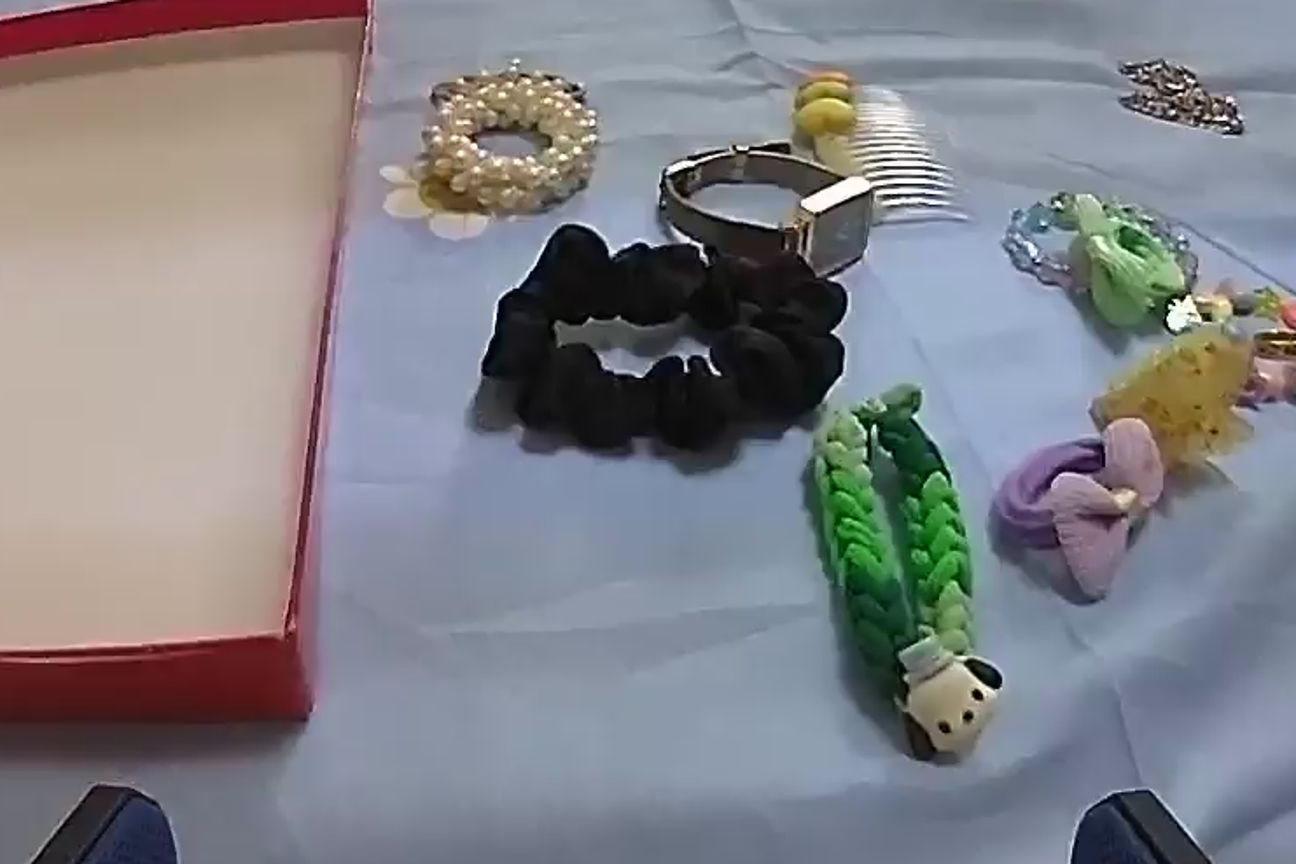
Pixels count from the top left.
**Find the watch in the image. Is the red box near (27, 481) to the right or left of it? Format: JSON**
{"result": "left"}

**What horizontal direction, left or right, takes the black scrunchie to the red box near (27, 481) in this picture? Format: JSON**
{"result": "left"}

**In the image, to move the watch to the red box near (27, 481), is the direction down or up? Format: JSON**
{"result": "down"}

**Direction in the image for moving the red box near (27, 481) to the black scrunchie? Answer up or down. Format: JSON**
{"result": "up"}

